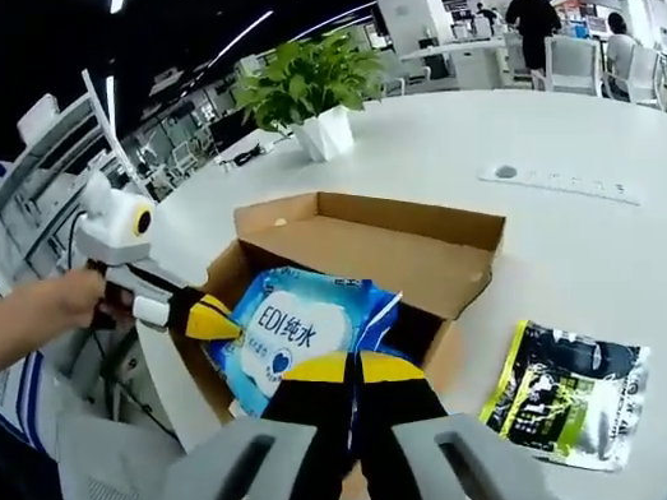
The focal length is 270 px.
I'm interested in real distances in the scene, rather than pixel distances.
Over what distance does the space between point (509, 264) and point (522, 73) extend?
2786 mm

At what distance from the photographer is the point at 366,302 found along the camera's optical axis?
144 millimetres

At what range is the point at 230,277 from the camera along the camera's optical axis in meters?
0.351

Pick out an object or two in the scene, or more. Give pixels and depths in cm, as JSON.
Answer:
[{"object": "open shoe box", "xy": [454, 232], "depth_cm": 28.7}]

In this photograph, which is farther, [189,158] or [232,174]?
[189,158]

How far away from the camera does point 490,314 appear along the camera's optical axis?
0.229 meters

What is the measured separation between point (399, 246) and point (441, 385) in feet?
0.517

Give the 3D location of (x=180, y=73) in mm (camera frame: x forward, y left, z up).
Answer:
(4480, 3664, 3982)

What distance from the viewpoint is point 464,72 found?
7.180 feet

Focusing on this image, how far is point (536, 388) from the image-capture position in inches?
6.11

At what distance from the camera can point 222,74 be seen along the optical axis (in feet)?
16.528

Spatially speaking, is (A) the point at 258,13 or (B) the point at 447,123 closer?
(B) the point at 447,123

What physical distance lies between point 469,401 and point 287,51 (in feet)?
2.246

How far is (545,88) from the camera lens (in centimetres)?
118.6

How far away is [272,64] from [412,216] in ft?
1.597

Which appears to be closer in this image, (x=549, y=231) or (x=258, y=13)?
(x=549, y=231)

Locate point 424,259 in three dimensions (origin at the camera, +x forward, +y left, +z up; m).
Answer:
(0.252, -0.088, -0.010)

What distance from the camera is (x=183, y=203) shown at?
1.046 m
